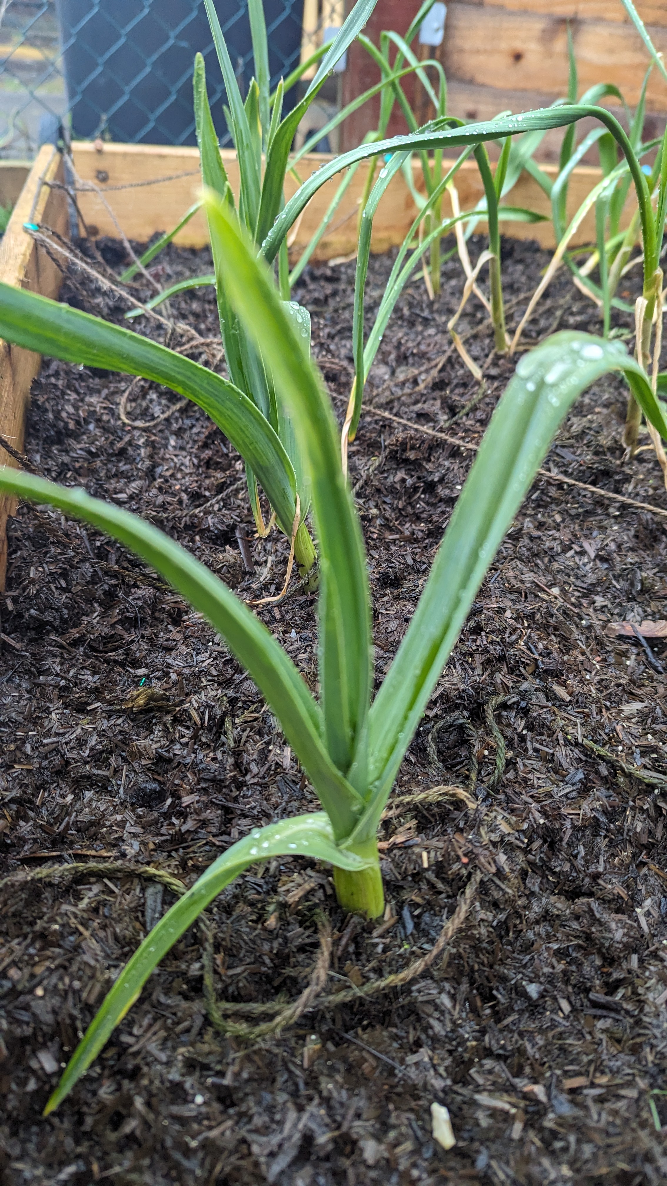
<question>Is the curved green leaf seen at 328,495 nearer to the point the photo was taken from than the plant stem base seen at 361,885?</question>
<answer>yes</answer>
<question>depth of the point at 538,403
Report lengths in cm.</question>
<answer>Roughly 31.5 centimeters from the viewpoint.</answer>
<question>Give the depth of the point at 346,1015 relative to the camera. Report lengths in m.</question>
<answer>Looks like 0.409 meters.</answer>
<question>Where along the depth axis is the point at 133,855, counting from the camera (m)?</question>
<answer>The depth is 0.462 meters.</answer>
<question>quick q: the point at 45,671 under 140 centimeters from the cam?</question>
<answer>yes</answer>
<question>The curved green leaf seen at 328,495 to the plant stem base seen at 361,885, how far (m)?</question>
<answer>Just about 0.211 meters.</answer>
